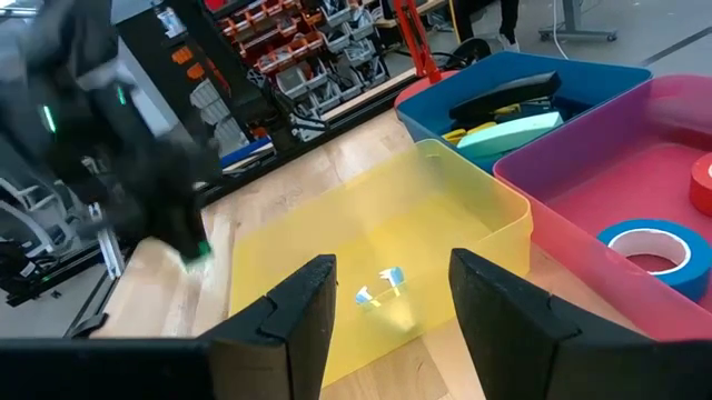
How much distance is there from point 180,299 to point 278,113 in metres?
0.365

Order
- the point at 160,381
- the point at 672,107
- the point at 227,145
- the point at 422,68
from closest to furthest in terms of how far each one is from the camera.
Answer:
the point at 160,381 < the point at 672,107 < the point at 422,68 < the point at 227,145

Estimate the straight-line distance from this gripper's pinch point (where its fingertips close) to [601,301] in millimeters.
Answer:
218

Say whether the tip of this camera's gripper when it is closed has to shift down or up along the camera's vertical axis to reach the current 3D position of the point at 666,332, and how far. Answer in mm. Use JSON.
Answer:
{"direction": "down", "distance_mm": 54}

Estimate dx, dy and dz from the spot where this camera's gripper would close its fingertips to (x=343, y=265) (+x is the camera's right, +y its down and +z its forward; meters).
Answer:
(-0.026, 0.050, 0.291)

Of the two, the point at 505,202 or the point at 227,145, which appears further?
the point at 227,145

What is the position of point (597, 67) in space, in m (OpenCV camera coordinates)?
(0.254, -0.144, 0.377)

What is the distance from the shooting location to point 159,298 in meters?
0.510

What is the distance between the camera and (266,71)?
216.1cm

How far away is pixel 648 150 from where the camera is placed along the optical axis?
33.8cm

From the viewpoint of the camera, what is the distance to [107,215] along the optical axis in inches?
12.63

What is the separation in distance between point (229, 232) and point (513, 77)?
494mm

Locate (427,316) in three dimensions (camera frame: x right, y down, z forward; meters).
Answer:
(0.054, 0.087, 0.277)

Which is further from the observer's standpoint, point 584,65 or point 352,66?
point 352,66

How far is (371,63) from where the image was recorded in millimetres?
2295

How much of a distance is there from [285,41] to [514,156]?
213.1cm

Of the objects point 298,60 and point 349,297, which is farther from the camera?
point 298,60

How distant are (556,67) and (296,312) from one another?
0.481 metres

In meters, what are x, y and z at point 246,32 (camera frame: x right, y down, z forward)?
(-0.642, -0.991, 2.080)

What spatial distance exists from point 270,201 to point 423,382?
425 millimetres

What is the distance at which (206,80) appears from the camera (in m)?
2.528

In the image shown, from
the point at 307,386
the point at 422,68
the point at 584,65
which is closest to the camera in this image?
the point at 307,386

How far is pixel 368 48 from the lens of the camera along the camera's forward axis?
7.385 ft

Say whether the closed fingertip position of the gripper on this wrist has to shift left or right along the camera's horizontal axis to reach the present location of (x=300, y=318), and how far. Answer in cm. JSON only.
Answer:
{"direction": "left", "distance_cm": 2.1}

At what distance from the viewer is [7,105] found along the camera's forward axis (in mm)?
281

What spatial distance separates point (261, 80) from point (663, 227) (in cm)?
60.8

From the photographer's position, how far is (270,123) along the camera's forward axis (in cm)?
68.7
